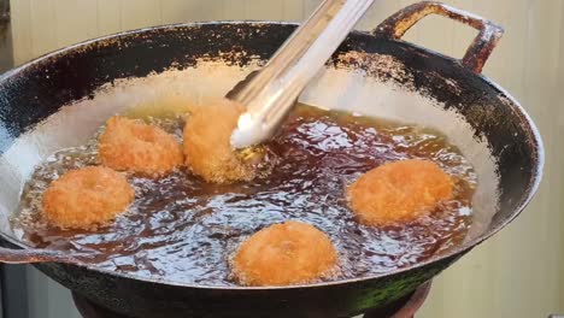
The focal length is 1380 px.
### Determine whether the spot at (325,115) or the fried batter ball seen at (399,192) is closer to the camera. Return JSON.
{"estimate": "fried batter ball seen at (399,192)"}

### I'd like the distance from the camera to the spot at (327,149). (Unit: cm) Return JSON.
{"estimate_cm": 112.6}

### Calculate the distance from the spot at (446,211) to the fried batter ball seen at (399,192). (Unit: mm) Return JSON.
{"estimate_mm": 40}

